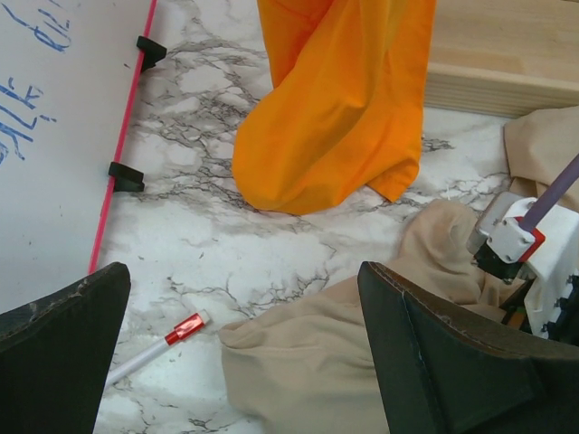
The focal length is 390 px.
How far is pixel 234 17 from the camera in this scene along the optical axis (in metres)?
0.490

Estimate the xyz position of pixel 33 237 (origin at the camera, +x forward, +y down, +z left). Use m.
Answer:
(0.284, 0.015, 0.195)

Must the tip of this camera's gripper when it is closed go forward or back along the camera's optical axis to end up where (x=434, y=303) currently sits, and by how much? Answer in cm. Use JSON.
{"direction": "back", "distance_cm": 4.5}

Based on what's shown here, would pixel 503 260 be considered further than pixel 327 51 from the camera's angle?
No

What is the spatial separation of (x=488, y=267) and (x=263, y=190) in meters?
0.176

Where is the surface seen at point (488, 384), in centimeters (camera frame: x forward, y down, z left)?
(6.8, 2.9, -3.4)

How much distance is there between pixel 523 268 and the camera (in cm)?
22.3

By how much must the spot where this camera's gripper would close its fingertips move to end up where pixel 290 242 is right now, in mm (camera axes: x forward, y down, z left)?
(231, 4, -17)

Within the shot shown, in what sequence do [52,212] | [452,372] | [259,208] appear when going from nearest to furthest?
[452,372]
[52,212]
[259,208]

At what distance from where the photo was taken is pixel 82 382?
0.342 feet

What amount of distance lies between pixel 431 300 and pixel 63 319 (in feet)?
0.310

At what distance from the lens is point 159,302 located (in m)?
0.339

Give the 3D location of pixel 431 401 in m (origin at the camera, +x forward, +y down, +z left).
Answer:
(0.090, 0.042, -0.032)

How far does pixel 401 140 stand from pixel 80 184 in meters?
0.296

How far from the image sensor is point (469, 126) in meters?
0.469

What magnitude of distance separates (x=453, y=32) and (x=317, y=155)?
0.360 meters

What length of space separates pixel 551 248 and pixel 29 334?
0.243 meters

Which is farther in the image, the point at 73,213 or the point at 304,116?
the point at 73,213

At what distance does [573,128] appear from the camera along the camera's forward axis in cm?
45.2

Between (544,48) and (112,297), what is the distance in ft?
2.029

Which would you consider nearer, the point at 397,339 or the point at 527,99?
the point at 397,339

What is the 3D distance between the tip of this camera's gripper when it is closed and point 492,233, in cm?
15.4

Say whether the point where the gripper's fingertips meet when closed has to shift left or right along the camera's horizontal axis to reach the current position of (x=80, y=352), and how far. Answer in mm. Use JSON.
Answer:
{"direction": "left", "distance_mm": 41}

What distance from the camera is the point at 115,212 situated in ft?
1.200

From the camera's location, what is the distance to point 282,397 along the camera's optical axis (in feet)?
1.008

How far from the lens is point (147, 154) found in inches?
15.58

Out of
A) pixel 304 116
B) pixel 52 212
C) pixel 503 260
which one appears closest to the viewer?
pixel 503 260
